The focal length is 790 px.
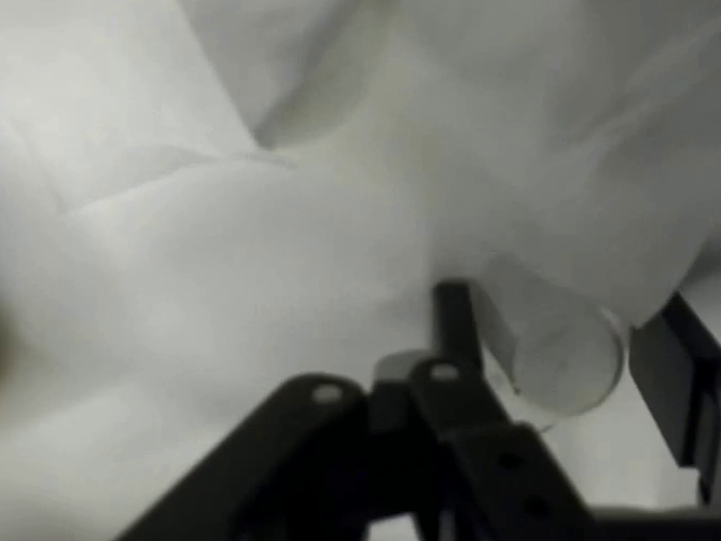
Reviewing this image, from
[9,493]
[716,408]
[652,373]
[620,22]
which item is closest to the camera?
[620,22]

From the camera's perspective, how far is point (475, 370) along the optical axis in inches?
4.99

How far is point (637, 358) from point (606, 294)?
0.133ft

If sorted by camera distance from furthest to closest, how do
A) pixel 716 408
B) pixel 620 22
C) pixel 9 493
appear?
1. pixel 9 493
2. pixel 716 408
3. pixel 620 22

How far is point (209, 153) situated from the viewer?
15.2 cm

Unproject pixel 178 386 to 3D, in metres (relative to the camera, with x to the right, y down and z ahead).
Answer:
(-0.038, 0.024, 0.170)

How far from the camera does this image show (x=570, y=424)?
7.19 inches

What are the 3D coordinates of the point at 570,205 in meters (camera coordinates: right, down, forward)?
(0.033, -0.010, 0.121)

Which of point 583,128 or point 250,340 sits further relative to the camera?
point 250,340

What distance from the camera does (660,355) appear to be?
0.15 m

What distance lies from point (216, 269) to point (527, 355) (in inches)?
2.55

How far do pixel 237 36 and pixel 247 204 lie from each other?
0.06 meters

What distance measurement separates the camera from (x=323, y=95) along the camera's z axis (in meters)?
0.14

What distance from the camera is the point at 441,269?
16.5 cm

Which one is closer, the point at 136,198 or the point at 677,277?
the point at 677,277

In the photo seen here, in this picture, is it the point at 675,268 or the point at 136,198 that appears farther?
the point at 136,198

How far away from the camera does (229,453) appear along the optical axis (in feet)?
0.35

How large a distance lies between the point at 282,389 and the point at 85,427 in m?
0.07

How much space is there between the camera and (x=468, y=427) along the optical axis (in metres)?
0.10

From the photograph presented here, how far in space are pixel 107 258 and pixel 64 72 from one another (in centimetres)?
3.6

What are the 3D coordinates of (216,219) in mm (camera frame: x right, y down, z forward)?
(-28, -10, 158)

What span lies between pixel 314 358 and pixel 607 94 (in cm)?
8.8

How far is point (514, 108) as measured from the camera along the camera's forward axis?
0.376 feet
